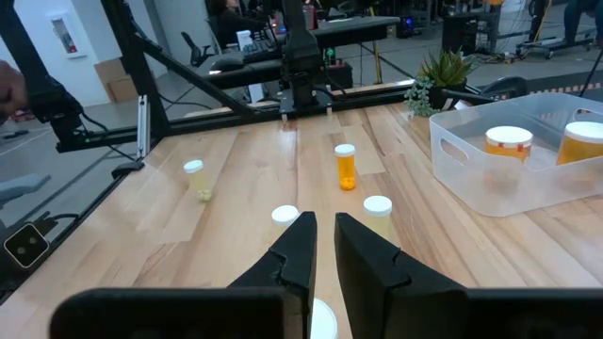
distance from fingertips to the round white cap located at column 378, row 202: 0.194 m
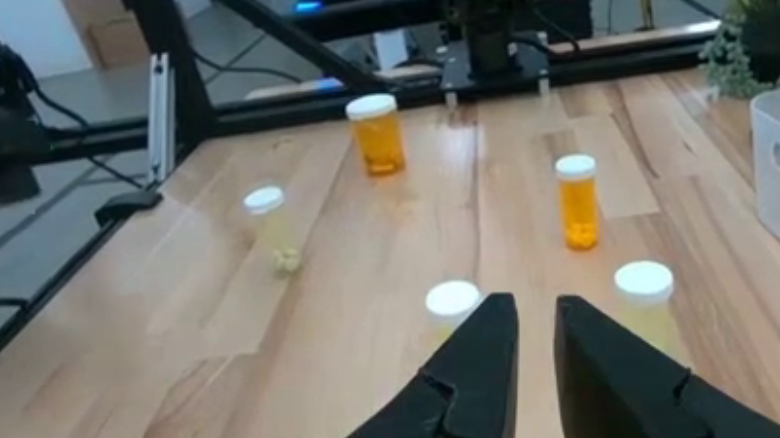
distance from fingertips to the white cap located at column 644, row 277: 0.193 m
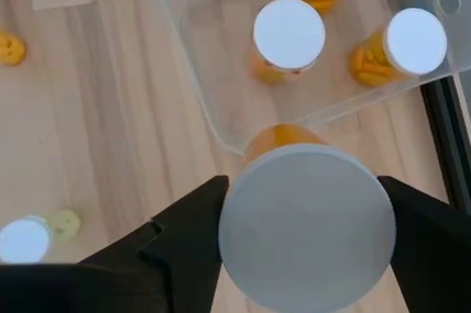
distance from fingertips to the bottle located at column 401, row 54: 0.158 m
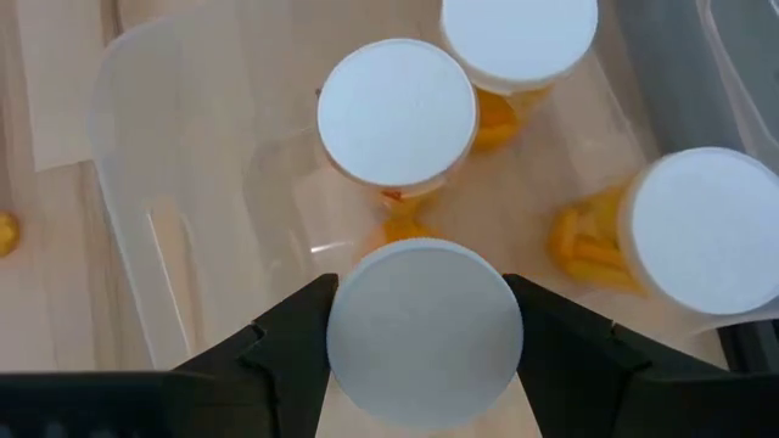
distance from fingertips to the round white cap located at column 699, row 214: 0.074 m
